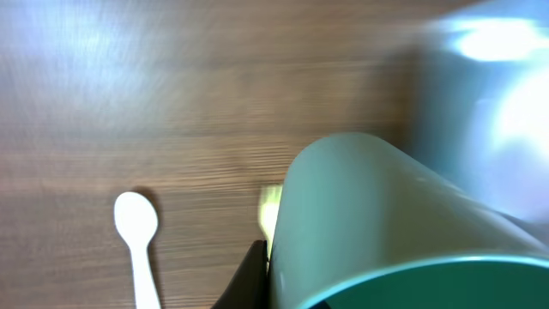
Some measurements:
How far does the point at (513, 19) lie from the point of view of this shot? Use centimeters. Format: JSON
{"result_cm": 21.3}
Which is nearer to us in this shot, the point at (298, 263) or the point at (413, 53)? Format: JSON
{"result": "point at (298, 263)"}
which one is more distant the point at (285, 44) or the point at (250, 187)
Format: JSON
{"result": "point at (250, 187)"}
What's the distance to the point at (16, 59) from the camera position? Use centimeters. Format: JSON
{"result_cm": 19.0}
